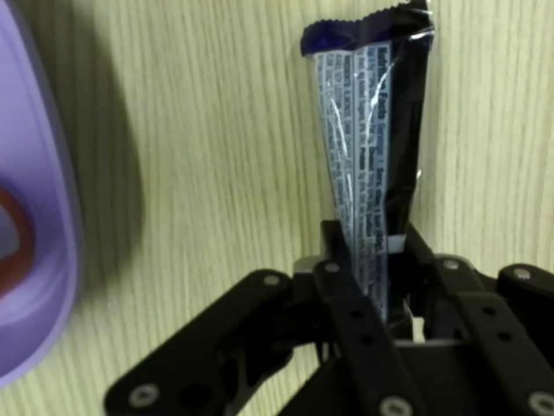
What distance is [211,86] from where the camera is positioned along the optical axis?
0.169m

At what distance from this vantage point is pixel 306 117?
17.1cm

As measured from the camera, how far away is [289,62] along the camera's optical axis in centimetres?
16.6

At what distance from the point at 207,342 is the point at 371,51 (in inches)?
3.70

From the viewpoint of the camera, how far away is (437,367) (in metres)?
0.086

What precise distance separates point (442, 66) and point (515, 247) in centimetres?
8.6

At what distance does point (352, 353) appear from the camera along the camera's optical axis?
8.2cm

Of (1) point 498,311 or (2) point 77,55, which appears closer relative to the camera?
(1) point 498,311

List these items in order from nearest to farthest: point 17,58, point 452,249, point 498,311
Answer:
1. point 498,311
2. point 17,58
3. point 452,249

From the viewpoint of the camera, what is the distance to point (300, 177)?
0.177 m

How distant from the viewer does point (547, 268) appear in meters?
0.186

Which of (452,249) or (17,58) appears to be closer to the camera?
(17,58)

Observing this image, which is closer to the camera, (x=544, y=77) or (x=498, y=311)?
(x=498, y=311)

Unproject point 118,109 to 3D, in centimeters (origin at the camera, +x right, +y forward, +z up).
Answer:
(-6.4, 17.1, 4.0)

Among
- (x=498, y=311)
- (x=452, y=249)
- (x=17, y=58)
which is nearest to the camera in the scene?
(x=498, y=311)

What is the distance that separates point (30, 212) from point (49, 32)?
7.2cm

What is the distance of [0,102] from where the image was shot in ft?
0.550

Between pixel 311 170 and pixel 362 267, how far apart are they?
4.9 centimetres

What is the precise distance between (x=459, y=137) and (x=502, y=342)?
10.9 cm

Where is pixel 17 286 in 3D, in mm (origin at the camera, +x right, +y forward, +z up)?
(-106, 177, -32)

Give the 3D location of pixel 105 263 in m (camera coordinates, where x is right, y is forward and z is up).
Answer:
(-0.075, 0.187, -0.024)

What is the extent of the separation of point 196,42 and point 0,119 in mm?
83

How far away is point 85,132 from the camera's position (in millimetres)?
173
